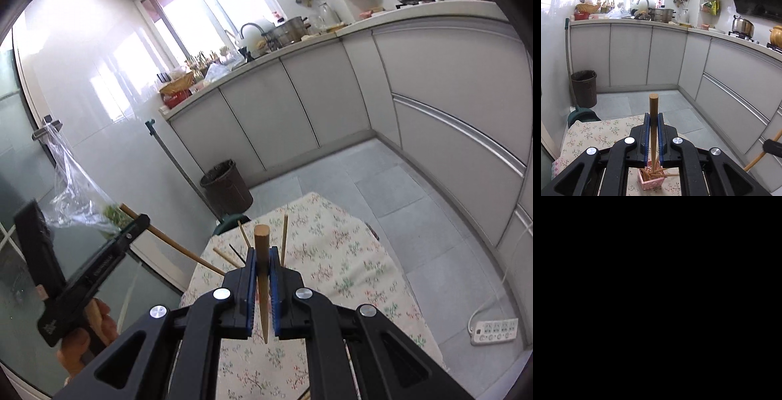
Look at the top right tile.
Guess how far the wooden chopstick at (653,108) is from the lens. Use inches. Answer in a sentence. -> From where the picture was taken, the wooden chopstick at (653,108) is about 4 in away.
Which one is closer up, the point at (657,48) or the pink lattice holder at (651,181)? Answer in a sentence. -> Checking the point at (657,48) against the pink lattice holder at (651,181), the one with less depth is the pink lattice holder at (651,181).
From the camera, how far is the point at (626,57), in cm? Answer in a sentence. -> The depth of the point at (626,57) is 112 cm.
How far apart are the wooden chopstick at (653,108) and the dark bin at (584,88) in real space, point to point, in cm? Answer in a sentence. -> distance from the wooden chopstick at (653,108) to the dark bin at (584,88) is roughly 100 cm
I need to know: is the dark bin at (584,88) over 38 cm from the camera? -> yes
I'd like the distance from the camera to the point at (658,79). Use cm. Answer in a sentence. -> Relative to the camera, the point at (658,79) sits at a depth of 140 cm.
